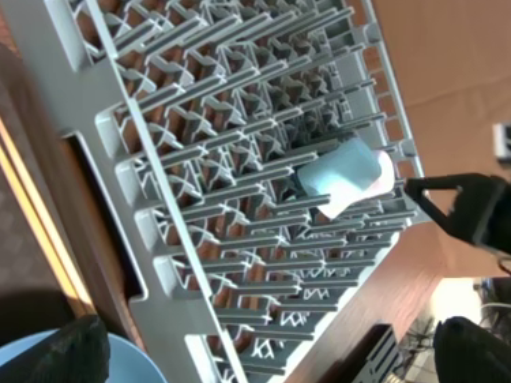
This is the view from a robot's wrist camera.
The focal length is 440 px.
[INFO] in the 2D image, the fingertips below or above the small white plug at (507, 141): Below.
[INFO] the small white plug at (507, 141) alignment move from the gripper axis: 21.8 cm to the right / 7.5 cm down.
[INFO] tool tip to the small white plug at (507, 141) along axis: 32.0 cm.
